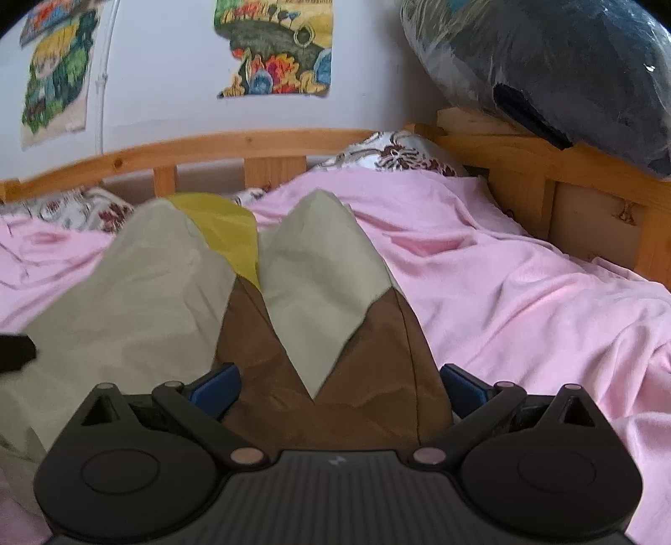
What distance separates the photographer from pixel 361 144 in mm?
468

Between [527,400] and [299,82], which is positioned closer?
[527,400]

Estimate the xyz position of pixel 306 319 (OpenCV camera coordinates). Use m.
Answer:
(-0.021, 0.019, 0.195)

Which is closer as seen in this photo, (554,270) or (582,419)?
(582,419)

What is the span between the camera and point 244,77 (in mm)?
520

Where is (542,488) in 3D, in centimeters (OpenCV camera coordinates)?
(3.6, 3.6, 3.8)

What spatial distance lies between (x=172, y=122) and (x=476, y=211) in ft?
2.025

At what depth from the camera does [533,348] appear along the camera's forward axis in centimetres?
14.2

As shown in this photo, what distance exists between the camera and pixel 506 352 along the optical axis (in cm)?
14.8

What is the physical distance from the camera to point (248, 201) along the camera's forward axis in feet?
1.660

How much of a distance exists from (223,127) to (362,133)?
0.951ft

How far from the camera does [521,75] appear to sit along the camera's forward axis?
0.650ft

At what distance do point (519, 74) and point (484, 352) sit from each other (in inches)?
10.02

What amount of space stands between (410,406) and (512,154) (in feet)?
1.227

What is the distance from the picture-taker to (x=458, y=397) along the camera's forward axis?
110 millimetres

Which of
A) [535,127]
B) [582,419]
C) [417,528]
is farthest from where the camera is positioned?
[535,127]

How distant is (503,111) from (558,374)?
0.300m

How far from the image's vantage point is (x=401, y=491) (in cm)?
4.5

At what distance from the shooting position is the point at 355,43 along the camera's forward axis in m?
0.521

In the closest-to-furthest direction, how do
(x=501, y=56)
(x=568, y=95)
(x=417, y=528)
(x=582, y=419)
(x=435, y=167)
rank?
(x=417, y=528) → (x=582, y=419) → (x=568, y=95) → (x=501, y=56) → (x=435, y=167)

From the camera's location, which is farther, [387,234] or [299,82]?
[299,82]

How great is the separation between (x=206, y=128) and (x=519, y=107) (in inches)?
22.81

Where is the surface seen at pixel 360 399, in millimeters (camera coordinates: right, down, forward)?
(10, 52, 142)
